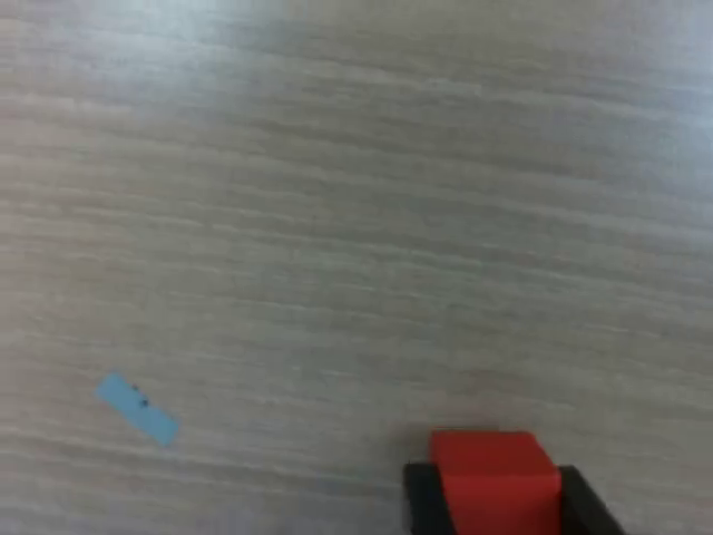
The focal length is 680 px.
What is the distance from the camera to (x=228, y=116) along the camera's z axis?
0.541 ft

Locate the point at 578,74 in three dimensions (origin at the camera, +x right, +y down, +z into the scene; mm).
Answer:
(53, -46, 163)

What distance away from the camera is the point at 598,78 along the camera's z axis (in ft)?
0.534

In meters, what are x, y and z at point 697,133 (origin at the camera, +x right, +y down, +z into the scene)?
(0.082, -0.033, 0.165)

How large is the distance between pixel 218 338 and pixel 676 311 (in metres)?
0.116

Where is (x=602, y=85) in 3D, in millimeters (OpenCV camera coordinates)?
(58, -44, 163)

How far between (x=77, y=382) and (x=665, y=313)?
151 mm

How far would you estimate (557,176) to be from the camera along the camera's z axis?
0.167 metres

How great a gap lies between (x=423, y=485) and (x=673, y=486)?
78mm

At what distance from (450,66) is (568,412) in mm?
93

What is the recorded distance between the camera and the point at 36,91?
6.47 inches

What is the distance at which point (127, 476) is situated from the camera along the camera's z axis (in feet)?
0.595

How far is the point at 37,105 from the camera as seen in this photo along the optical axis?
0.541 ft

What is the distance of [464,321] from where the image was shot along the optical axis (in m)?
0.173

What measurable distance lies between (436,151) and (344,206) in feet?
0.086

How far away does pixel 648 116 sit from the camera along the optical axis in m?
0.164

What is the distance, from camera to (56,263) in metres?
0.172

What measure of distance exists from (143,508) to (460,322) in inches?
3.84
